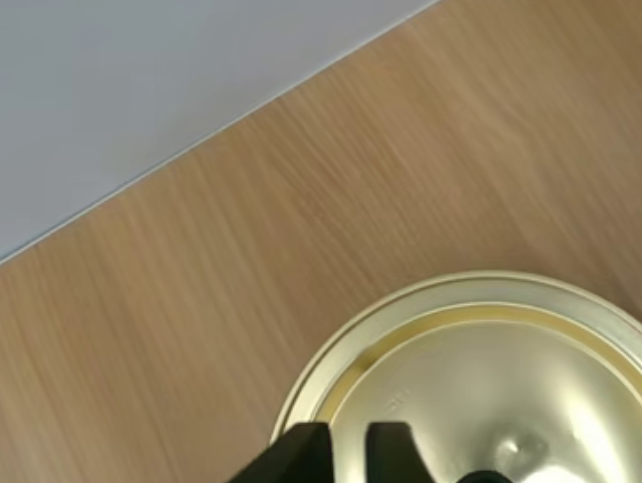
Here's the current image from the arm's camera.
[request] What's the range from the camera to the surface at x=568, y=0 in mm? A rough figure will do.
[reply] 337 mm.
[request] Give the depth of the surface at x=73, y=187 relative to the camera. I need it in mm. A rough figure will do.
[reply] 368 mm.
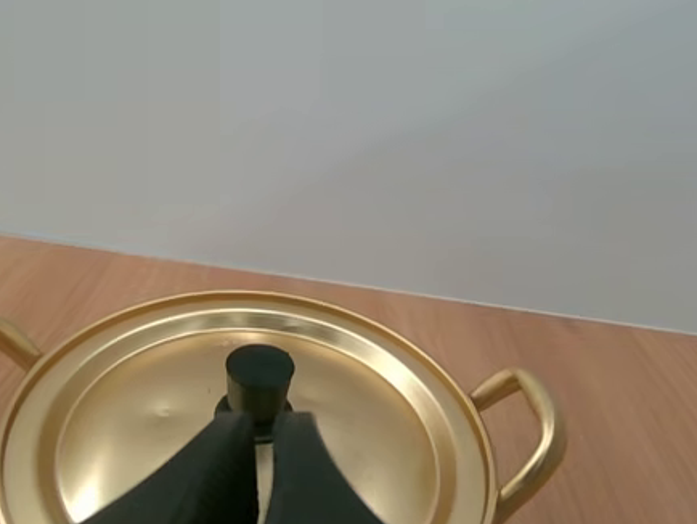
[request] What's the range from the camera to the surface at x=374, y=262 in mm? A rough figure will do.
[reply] 444 mm.
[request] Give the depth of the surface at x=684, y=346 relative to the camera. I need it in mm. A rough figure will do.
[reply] 455 mm.
